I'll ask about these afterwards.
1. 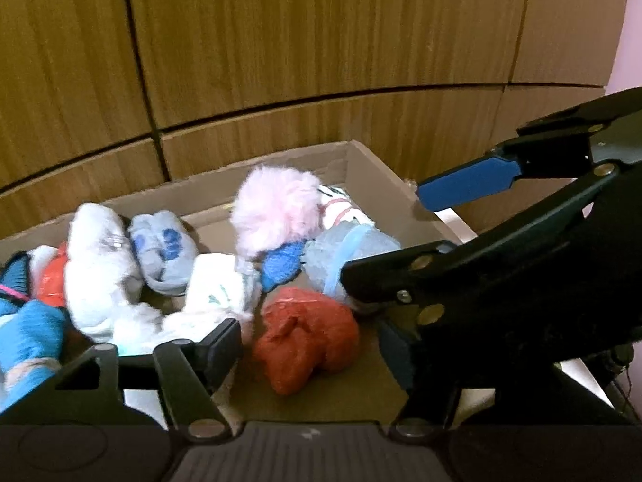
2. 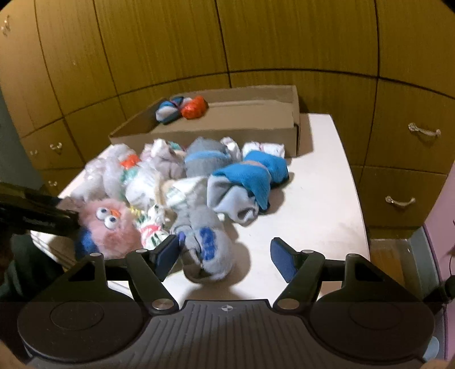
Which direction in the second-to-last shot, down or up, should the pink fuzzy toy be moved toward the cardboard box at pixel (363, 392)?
down
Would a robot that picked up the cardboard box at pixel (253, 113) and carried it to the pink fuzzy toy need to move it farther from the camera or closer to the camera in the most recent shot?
closer
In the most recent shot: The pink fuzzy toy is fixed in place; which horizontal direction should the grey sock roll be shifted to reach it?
left
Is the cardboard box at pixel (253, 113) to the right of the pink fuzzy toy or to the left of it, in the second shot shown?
right
